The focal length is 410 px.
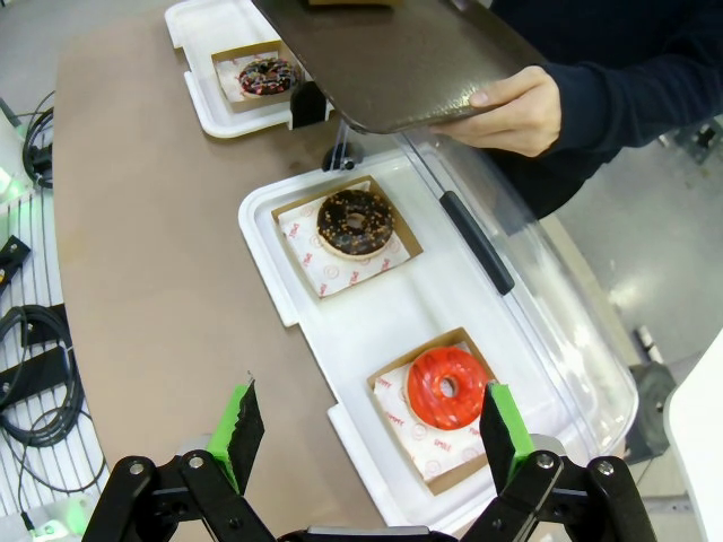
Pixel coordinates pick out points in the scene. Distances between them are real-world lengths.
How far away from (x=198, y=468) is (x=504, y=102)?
0.361 meters

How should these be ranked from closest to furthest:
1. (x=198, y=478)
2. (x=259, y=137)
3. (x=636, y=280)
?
1. (x=198, y=478)
2. (x=259, y=137)
3. (x=636, y=280)

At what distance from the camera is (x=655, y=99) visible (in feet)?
1.098

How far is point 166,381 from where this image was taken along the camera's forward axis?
0.408 metres

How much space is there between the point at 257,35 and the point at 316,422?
2.227ft

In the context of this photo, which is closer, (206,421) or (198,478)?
(198,478)

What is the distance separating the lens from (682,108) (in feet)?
1.113

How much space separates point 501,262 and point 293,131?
1.154 ft

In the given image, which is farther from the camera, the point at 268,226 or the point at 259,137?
the point at 259,137

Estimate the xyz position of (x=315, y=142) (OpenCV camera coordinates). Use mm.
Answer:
(-68, -202, 574)

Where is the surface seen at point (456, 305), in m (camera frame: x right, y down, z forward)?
(0.117, 0.030, 0.496)

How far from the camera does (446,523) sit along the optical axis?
0.369m

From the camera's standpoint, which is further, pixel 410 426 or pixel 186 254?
pixel 186 254

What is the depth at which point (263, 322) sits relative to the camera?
45.5 cm

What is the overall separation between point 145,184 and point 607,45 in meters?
0.658

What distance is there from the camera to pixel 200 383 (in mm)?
414

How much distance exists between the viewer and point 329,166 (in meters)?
0.504

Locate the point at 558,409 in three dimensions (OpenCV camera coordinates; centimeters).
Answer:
(24.9, 16.3, 46.0)

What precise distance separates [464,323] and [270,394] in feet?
0.800

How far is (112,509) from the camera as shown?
0.071m

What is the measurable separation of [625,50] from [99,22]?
1.942 metres

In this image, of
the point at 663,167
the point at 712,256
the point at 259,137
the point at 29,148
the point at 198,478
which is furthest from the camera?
the point at 663,167

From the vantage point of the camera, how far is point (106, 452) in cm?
36.1
